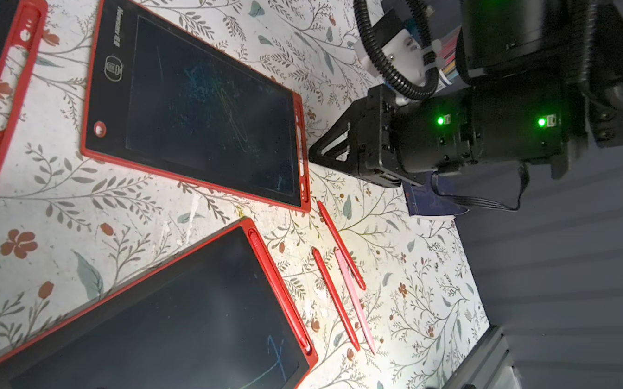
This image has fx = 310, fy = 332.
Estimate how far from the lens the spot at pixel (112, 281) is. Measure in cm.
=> 18.4 cm
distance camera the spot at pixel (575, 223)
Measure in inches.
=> 23.1 in
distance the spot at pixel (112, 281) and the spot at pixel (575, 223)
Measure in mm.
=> 687 mm
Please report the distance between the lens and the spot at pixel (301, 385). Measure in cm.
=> 26.8 cm
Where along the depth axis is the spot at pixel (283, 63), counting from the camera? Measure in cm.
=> 39.8 cm
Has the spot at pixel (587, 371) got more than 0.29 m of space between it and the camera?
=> Yes
